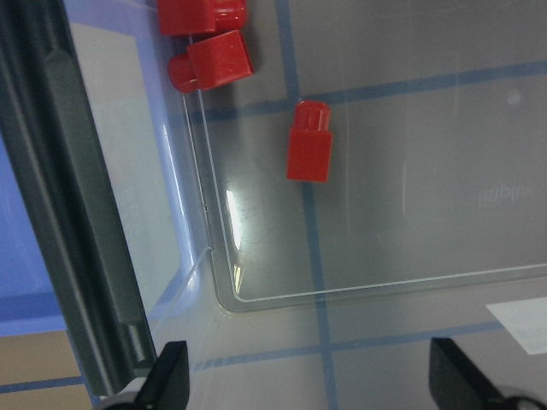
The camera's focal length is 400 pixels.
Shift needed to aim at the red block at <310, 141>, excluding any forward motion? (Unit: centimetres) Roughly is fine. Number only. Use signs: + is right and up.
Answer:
(1, 9)
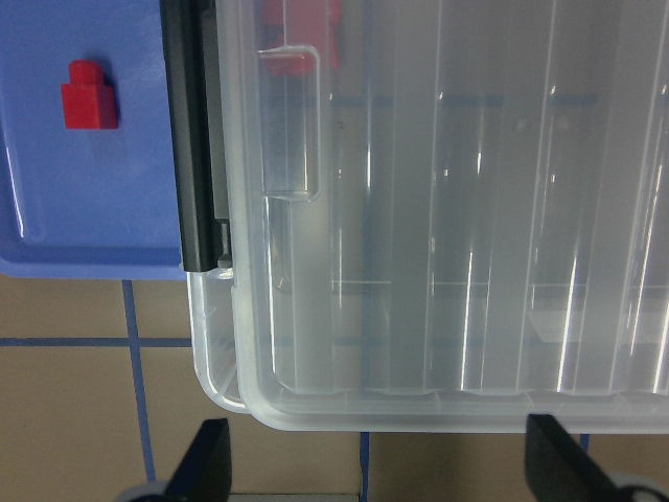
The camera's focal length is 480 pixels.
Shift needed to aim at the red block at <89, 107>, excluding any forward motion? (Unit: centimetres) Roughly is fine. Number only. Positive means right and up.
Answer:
(-23, 15)
